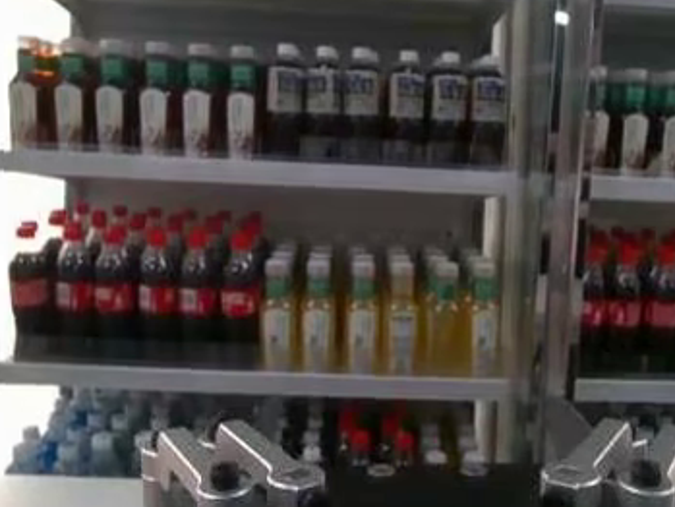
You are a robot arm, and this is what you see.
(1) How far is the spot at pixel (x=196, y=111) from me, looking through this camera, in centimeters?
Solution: 109.7 centimeters
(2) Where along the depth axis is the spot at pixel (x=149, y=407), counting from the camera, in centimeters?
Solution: 127.7 centimeters
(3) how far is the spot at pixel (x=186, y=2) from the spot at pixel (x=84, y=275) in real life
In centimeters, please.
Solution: 59.9 centimeters
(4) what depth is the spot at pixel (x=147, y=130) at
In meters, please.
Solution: 1.107 meters
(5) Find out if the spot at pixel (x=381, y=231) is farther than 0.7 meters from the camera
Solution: yep
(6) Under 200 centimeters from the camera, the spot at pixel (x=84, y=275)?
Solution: yep
